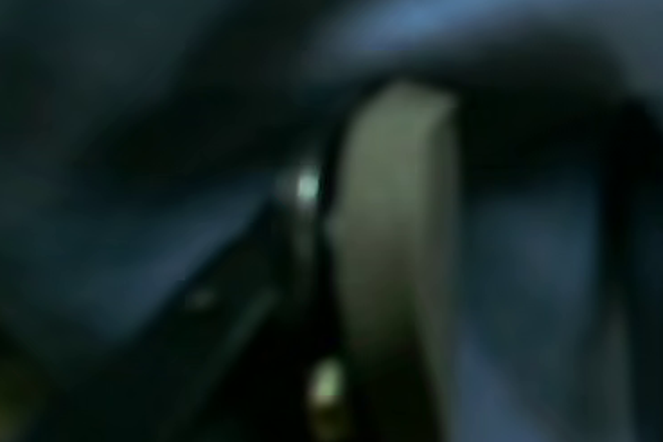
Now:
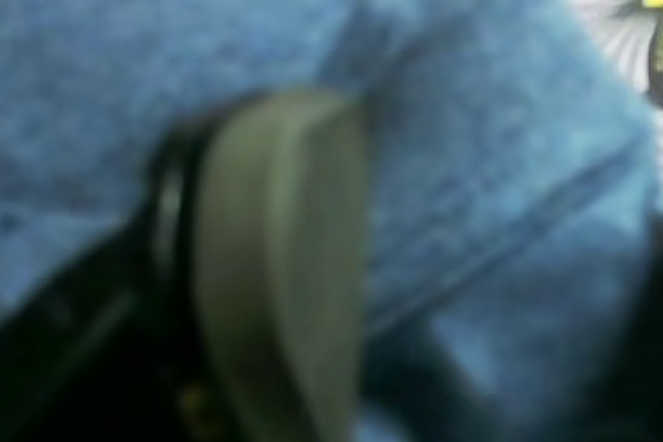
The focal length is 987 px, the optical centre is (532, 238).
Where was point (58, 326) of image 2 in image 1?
on the gripper
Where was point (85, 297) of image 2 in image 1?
on the gripper
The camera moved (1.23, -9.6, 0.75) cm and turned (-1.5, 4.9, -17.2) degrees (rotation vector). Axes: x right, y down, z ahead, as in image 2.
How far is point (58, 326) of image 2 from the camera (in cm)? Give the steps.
Match in image 1: it moves with the camera, so can't triangulate
Estimated depth ~ 8.0 cm
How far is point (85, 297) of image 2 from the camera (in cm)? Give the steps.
Match in image 1: it moves with the camera, so can't triangulate
Estimated depth ~ 8.2 cm
